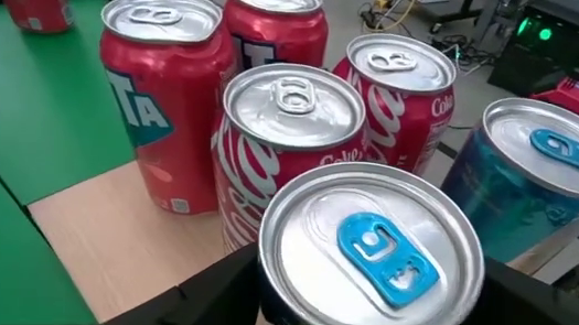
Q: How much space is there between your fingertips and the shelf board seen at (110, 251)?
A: 17.5 centimetres
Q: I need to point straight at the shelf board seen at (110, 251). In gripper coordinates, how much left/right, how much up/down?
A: 13.9 centimetres to the left, 5.0 centimetres down
